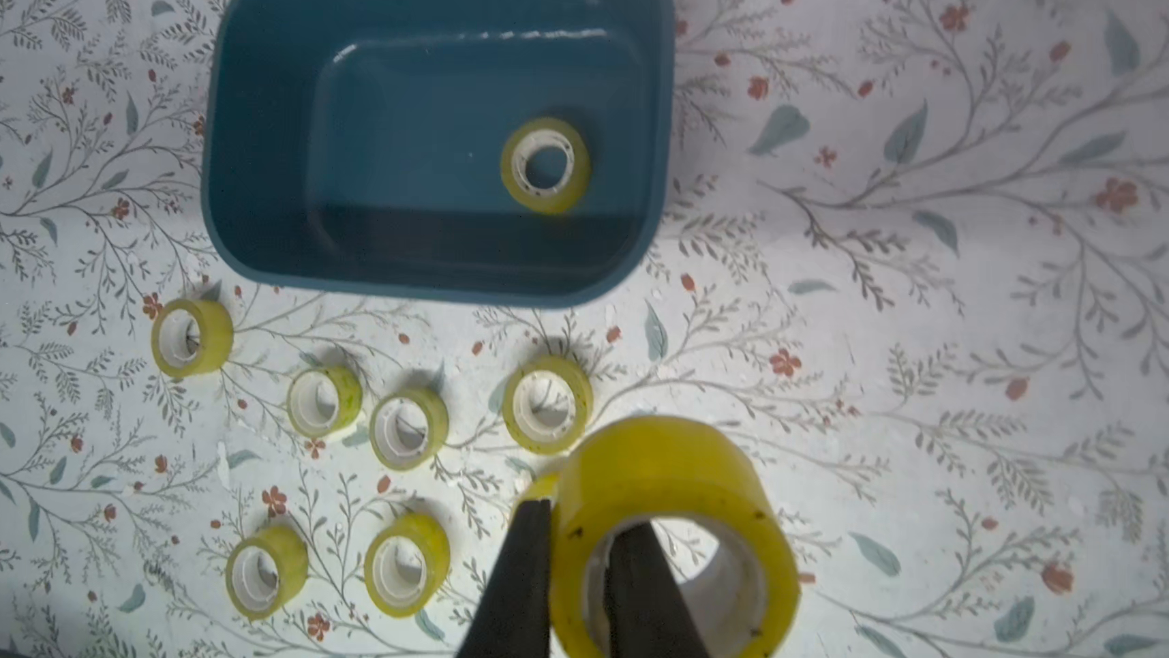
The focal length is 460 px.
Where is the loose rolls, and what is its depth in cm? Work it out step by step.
Location: (197, 351)
Edges: (151, 345), (232, 328)
Size in the image = sqrt((232 - 151)^2 + (345 - 328)^2) = 83 px
True size ≈ 5.4 cm
Depth = focal length * true size / size in the image = 460 * 5.4 / 83 = 29.9 cm
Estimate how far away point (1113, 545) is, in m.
0.207
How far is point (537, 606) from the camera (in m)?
0.069
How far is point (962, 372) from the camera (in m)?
0.223
